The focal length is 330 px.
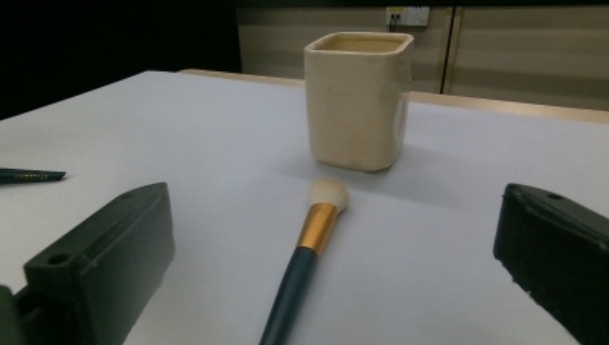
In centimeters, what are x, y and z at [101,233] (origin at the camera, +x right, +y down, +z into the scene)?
(-3.9, 1.2, 6.3)

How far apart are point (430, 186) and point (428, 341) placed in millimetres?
143

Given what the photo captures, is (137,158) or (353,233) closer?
(353,233)

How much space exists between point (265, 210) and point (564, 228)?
0.22 meters

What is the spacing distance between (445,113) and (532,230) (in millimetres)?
365

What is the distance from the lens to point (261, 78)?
0.65m

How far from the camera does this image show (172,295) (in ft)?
0.67

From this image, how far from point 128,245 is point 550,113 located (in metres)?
0.52

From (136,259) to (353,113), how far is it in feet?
0.74

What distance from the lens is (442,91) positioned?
1469 mm

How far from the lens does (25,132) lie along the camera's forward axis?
444 mm

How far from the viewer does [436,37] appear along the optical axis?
136.7 cm

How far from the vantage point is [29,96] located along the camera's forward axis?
2.848ft

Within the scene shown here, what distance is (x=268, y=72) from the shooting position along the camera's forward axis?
5.864 ft

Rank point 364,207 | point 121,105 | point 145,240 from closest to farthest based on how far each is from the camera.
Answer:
point 145,240
point 364,207
point 121,105

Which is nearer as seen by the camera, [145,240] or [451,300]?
[145,240]

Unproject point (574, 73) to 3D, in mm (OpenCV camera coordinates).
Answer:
(1004, -368, 1226)

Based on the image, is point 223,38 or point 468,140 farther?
point 223,38

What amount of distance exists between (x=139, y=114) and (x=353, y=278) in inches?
16.08

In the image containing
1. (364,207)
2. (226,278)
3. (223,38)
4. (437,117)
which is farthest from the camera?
(223,38)

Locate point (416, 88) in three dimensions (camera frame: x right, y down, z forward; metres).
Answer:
(0.511, -0.382, 1.508)

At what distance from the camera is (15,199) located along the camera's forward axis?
1.004ft

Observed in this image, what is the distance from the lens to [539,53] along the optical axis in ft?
4.09
